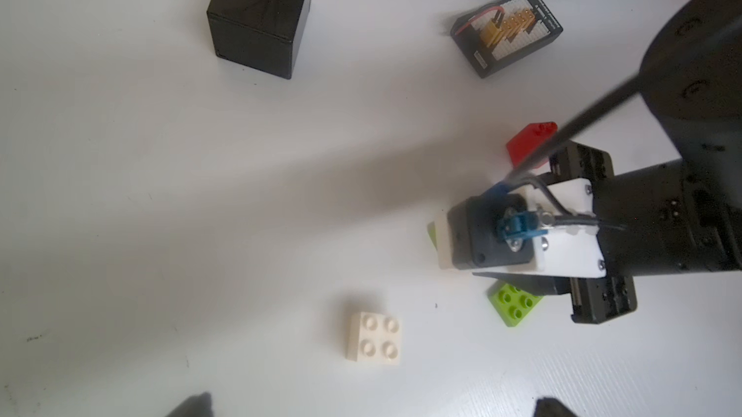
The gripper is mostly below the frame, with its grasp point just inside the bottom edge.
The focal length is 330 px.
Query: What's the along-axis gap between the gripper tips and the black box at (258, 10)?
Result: Approximately 25.2 cm.
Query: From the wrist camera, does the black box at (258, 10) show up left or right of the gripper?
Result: Left.
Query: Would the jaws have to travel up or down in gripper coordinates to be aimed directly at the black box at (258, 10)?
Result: Up.
